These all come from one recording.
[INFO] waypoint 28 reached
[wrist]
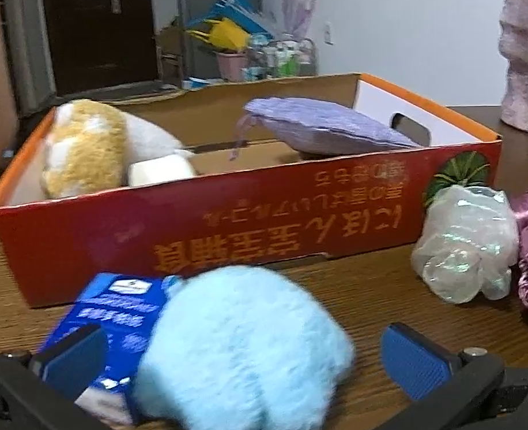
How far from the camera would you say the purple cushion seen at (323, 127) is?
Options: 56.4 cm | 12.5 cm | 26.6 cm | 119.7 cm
26.6 cm
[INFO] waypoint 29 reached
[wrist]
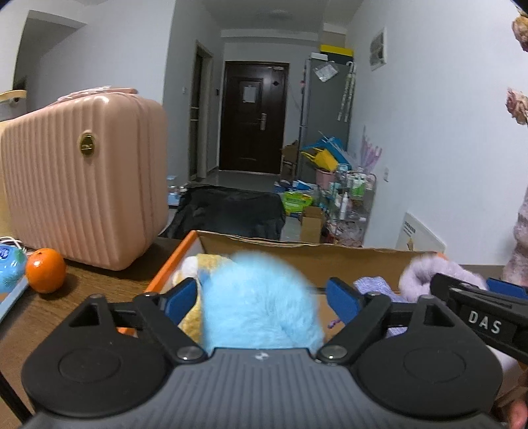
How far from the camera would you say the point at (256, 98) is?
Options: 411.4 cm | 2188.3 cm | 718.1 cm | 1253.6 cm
411.4 cm
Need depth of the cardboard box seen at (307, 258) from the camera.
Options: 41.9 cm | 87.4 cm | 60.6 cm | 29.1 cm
29.1 cm
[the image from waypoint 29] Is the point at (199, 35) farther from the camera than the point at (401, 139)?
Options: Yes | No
Yes
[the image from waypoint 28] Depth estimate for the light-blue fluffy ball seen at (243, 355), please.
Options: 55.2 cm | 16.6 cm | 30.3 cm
16.6 cm
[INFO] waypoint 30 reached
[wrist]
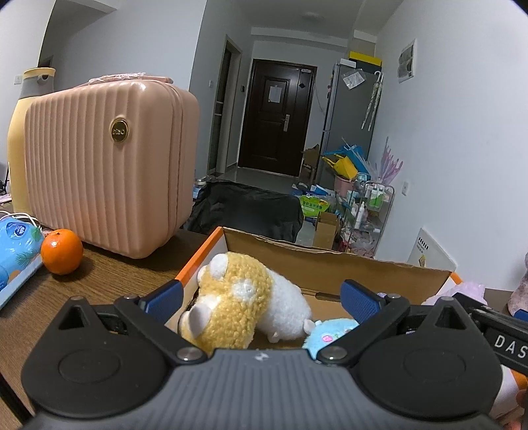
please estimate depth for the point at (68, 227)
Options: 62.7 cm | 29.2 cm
29.2 cm
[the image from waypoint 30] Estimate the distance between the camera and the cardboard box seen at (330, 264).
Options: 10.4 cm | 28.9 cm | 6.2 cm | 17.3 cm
28.9 cm
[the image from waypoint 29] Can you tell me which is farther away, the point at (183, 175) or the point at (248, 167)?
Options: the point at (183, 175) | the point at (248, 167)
the point at (248, 167)
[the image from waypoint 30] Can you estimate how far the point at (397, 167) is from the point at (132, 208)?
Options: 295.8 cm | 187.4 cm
187.4 cm
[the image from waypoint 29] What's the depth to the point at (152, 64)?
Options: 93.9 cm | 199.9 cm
199.9 cm
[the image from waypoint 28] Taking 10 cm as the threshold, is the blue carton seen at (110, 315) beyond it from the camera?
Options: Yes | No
Yes
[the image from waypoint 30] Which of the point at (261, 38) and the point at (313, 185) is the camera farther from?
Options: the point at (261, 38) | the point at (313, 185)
the point at (261, 38)
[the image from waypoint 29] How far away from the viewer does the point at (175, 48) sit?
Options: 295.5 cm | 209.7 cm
209.7 cm
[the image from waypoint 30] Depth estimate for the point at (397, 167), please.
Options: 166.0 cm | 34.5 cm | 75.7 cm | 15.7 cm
166.0 cm
